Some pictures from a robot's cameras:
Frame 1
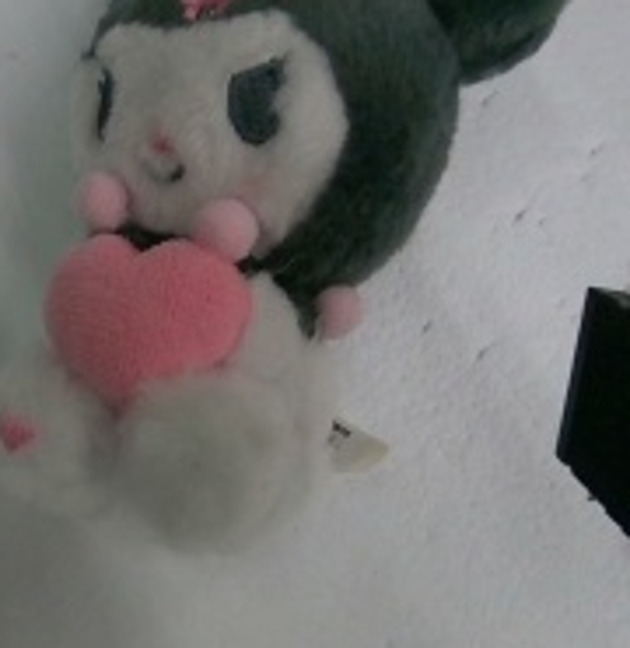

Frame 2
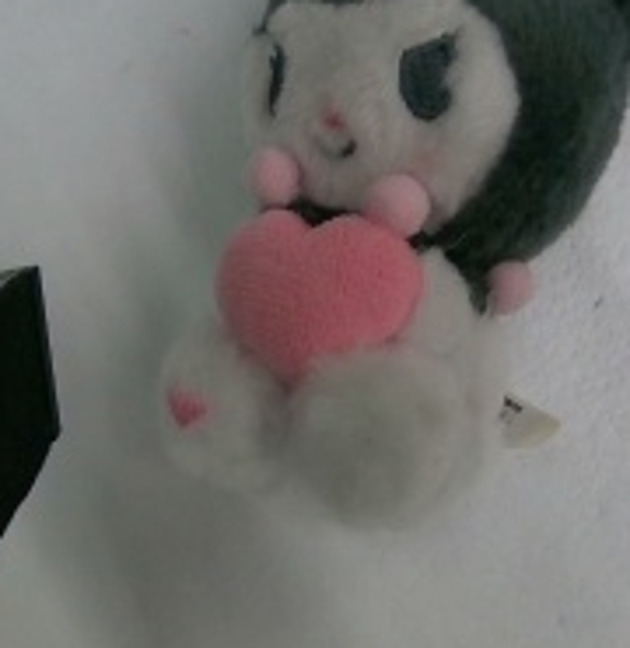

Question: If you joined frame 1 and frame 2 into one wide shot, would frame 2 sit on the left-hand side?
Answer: Yes

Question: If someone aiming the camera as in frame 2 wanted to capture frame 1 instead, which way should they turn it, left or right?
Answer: Right

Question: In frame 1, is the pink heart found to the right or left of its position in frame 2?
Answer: Left

